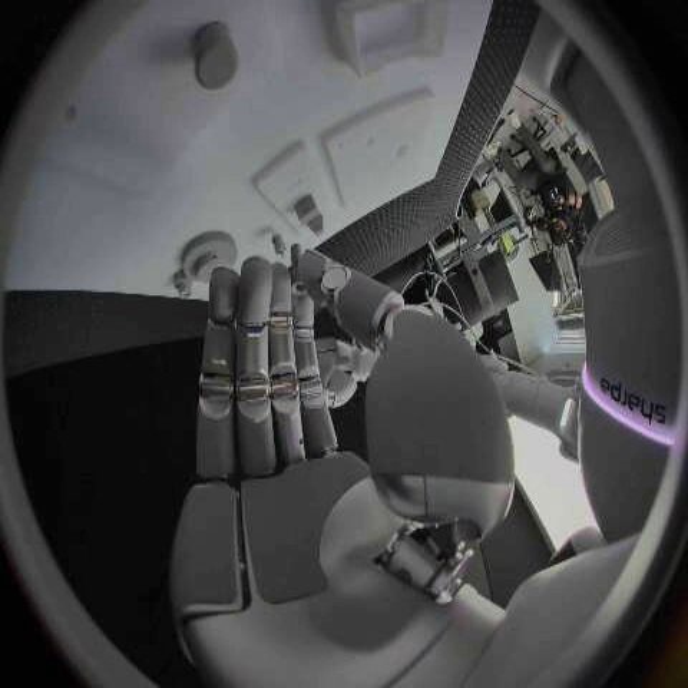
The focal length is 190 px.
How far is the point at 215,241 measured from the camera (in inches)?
6.17

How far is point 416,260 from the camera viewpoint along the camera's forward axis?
1.183 m

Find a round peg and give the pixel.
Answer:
(217, 53)

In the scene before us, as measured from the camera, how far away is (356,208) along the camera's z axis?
0.250 metres

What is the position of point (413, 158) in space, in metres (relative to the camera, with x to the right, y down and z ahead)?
(0.094, -0.186, 0.189)

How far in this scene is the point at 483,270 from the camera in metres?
1.046

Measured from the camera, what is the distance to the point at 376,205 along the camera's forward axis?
0.873 feet

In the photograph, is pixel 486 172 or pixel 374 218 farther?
pixel 486 172

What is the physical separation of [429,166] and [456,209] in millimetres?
299

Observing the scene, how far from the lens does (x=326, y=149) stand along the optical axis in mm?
138

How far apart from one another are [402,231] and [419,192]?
132mm

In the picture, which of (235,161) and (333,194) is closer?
(235,161)

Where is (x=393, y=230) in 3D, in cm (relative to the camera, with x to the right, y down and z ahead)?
(12.1, -20.1, 39.1)

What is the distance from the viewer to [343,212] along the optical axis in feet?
0.804

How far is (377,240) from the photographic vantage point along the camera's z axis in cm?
40.2

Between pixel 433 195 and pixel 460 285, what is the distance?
1.011 meters

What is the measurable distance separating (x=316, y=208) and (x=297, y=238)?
0.079 metres

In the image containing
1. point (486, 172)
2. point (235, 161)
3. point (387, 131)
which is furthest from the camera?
point (486, 172)
